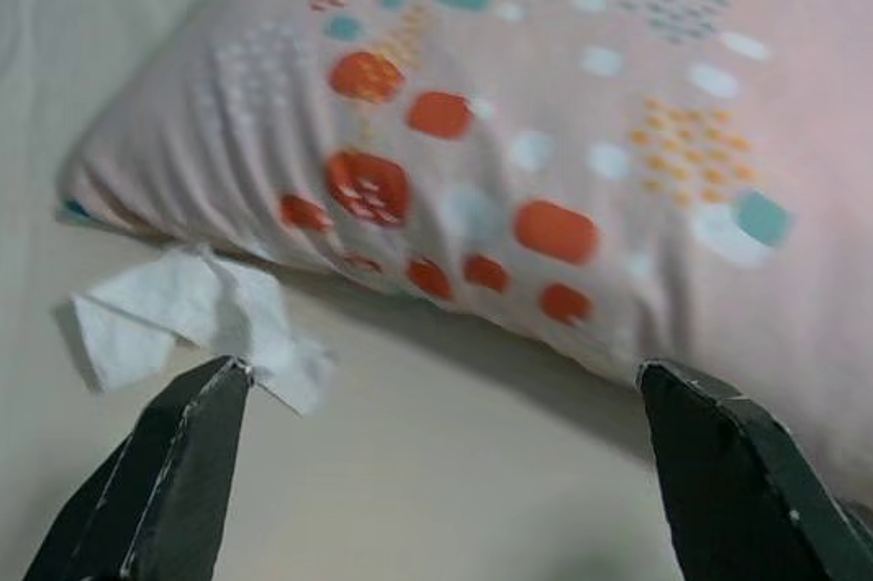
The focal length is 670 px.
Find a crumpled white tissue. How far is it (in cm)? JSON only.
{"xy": [192, 315], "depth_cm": 36.0}
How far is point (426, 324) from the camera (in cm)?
39.4
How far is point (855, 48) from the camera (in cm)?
36.5
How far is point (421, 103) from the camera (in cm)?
32.2
